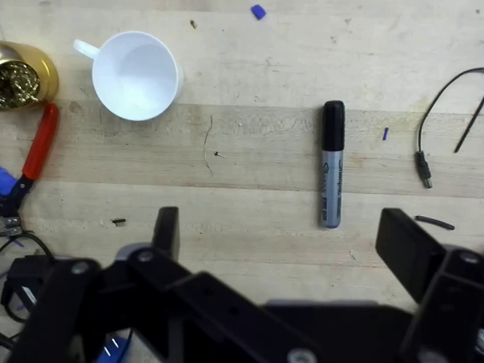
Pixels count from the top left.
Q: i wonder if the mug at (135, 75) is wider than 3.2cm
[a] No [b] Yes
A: [b]
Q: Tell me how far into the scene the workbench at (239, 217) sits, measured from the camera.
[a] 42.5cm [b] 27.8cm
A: [a]
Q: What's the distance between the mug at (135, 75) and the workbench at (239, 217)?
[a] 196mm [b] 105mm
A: [a]
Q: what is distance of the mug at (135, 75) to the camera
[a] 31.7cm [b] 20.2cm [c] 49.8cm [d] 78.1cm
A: [a]
